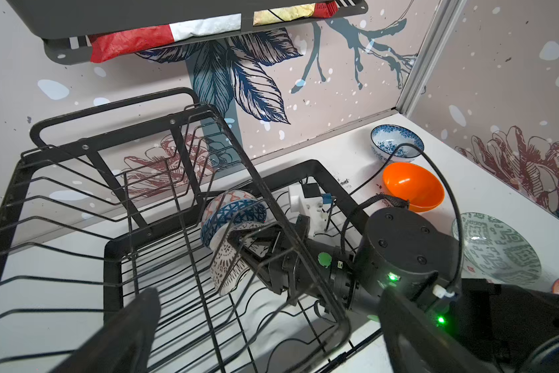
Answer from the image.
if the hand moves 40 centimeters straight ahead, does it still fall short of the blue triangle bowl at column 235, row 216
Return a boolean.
False

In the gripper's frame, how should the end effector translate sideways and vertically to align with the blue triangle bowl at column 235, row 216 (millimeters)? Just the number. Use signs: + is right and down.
-47, 124

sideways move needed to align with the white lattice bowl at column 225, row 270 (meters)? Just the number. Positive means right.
-0.05

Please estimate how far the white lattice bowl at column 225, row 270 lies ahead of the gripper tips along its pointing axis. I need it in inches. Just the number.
6

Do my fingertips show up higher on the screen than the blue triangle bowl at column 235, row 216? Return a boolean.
False

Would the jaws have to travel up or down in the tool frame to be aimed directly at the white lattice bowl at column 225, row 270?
down

